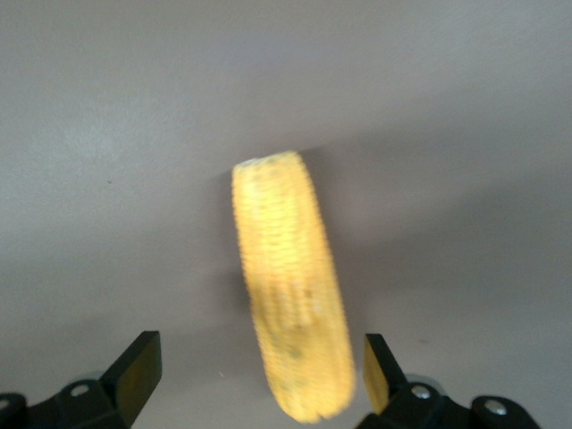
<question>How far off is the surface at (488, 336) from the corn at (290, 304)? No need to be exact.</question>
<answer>~15 cm</answer>
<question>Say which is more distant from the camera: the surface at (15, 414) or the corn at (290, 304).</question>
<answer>the corn at (290, 304)</answer>
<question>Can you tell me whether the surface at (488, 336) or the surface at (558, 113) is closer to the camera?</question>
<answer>the surface at (558, 113)</answer>
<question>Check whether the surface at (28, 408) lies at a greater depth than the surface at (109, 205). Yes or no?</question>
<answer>no</answer>
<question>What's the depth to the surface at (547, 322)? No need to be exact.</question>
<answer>~23 cm</answer>
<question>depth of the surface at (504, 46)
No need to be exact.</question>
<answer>~20 cm</answer>
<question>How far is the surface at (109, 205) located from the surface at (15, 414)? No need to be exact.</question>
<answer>~14 cm</answer>
